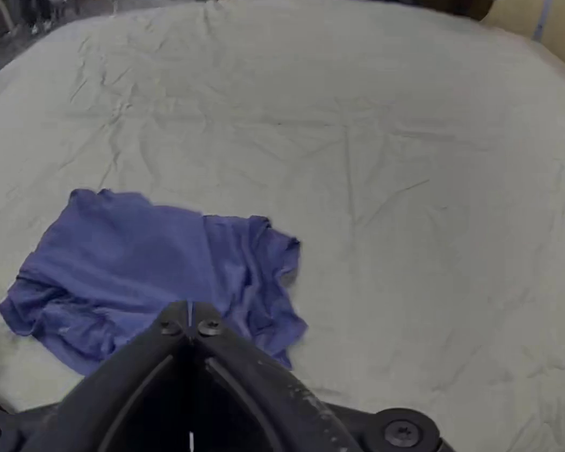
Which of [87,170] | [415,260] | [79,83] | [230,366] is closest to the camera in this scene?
[230,366]

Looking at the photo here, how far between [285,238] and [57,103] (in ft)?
1.780

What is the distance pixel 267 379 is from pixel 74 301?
24.2 cm

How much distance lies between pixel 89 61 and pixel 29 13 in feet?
15.545

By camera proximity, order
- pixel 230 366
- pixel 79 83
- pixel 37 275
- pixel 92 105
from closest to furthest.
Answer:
pixel 230 366 < pixel 37 275 < pixel 92 105 < pixel 79 83

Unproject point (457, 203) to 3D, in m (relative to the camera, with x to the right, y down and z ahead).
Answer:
(0.221, -0.018, 0.349)

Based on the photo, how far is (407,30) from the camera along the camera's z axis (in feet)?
2.183

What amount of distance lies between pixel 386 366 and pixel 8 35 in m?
4.970

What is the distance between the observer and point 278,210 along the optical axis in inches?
13.28

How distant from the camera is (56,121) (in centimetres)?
42.3

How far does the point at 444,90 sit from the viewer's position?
19.40 inches

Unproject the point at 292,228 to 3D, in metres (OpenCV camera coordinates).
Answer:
(0.010, 0.003, 0.325)

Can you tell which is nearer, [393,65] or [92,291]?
[92,291]

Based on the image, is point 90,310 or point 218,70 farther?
point 218,70

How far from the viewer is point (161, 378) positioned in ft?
0.234

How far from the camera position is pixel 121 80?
498mm

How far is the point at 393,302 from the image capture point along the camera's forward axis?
0.283 meters

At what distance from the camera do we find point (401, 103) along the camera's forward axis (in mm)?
462

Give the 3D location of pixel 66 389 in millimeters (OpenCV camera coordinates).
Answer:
(-183, 164, 210)

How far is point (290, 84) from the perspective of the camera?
48.4 cm

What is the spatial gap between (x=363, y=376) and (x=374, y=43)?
0.645 metres

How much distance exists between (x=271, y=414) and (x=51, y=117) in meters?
0.615

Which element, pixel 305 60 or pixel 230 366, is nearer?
pixel 230 366
